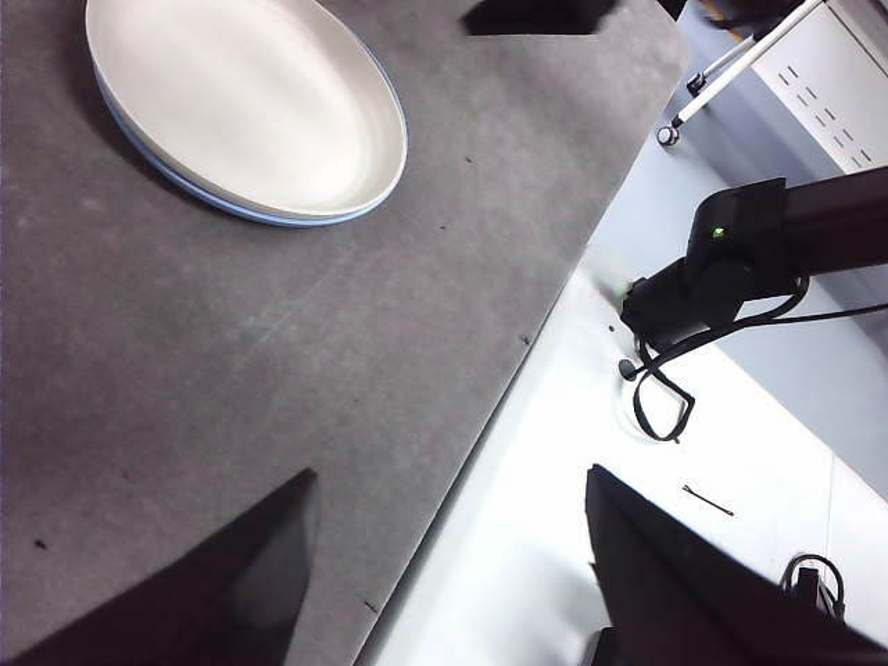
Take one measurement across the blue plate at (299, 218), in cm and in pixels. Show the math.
Actual size ≈ 19.6 cm
Opposite edges: (111, 113), (403, 113)
Size in pixels = 403 − 111 = 292 px
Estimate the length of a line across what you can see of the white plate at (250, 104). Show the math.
Actual size ≈ 19.6 cm
Opposite edges: (111, 113), (403, 113)
Size in pixels = 403 − 111 = 292 px
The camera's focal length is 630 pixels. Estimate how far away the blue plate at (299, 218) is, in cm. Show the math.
Depth = focal length × actual size ÷ size in pixels = 630 × 19.6 ÷ 292 = 42.3 cm
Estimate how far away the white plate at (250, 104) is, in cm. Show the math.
Depth = focal length × actual size ÷ size in pixels = 630 × 19.6 ÷ 292 = 42.3 cm
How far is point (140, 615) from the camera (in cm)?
7.5
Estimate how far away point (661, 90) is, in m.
0.74
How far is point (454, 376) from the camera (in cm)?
42.5
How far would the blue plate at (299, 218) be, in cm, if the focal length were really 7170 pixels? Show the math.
Depth = focal length × actual size ÷ size in pixels = 7170 × 19.6 ÷ 292 = 481.3 cm
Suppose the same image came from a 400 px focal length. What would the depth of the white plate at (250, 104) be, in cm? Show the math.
Depth = focal length × actual size ÷ size in pixels = 400 × 19.6 ÷ 292 = 26.8 cm
